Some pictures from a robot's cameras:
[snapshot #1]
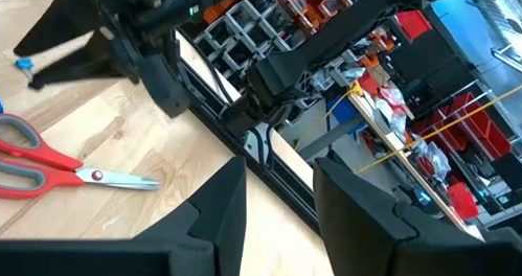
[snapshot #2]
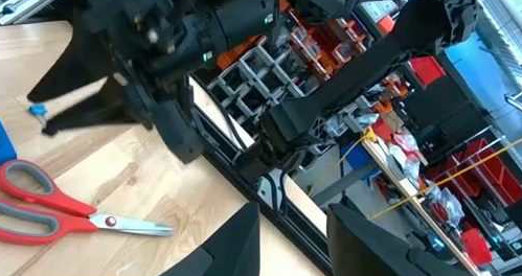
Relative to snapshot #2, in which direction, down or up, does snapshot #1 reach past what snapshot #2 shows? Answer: down
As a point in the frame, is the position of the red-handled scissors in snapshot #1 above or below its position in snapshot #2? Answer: above
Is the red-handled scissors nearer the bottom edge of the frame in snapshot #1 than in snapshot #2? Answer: no
